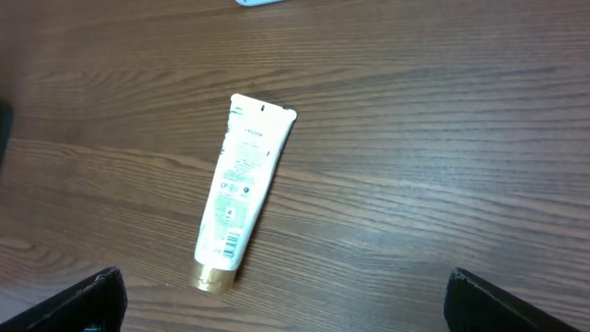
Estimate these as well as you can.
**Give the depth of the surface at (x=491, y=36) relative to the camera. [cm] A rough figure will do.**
Approx. 33 centimeters

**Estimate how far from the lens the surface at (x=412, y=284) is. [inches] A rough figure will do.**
Approx. 12 inches

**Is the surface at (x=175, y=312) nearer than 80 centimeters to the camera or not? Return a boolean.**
True

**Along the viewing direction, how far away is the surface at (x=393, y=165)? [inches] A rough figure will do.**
Approx. 13 inches

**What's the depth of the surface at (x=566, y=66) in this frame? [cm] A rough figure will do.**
Approx. 30 centimeters

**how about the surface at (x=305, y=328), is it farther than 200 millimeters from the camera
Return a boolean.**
True

